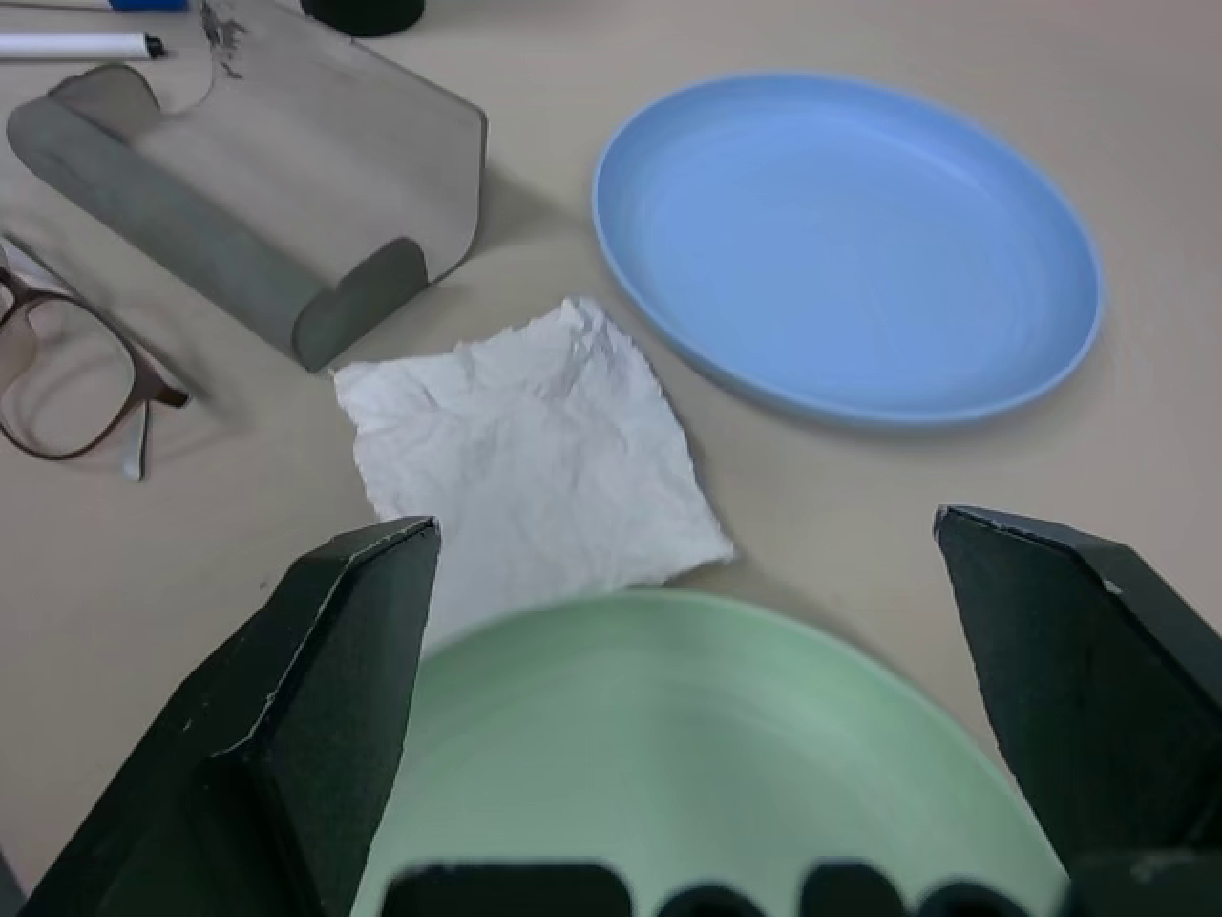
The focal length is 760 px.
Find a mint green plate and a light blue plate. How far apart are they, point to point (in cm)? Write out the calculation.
Mint green plate: pixel (673, 736), depth ~ 19.1 cm
Light blue plate: pixel (829, 239), depth ~ 29.7 cm
Offset in the image plane ~ 17.3 cm
Depth offset = 29.7 - 19.1 = 10.6 cm
Distance = sqrt(offset in the image plane**2 + depth offset**2) = sqrt(17.3**2 + 10.6**2) = 20.3 cm
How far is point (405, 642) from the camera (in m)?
0.090
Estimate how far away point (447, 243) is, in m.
0.277
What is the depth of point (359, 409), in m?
0.237
